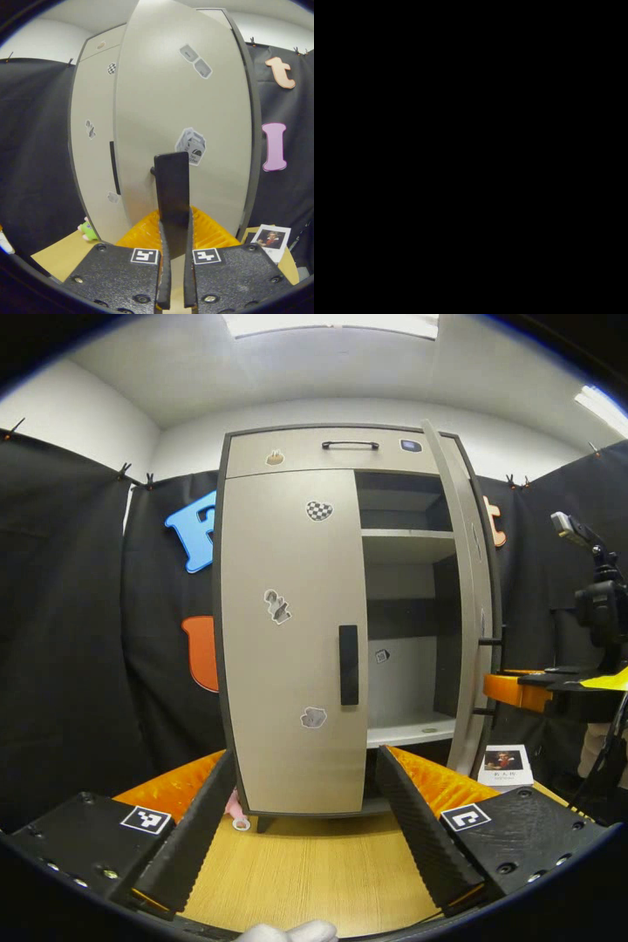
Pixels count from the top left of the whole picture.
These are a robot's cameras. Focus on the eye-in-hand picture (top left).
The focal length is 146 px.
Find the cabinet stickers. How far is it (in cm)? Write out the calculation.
Position in the image: (192, 145)
Opposite edges: (177, 139), (204, 152)
Size in pixels = √((204 − 177)² + (152 − 139)²) = 30 px
Real size ≈ 3.2 cm
Distance = focal length × real size / size in pixels = 146 × 3.2 / 30 = 15.6 cm
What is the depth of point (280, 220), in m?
0.358
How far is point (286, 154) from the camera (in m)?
0.327
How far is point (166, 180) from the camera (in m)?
0.112
